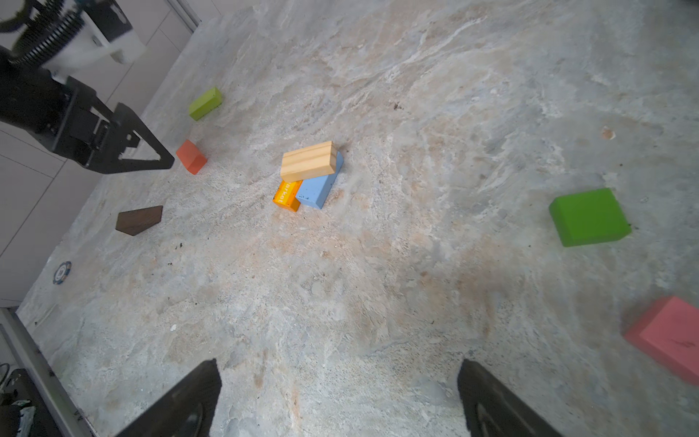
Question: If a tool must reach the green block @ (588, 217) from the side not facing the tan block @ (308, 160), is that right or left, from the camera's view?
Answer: Right

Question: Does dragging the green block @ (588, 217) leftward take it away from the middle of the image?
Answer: No

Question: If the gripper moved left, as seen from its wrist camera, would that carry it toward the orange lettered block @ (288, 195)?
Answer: Yes

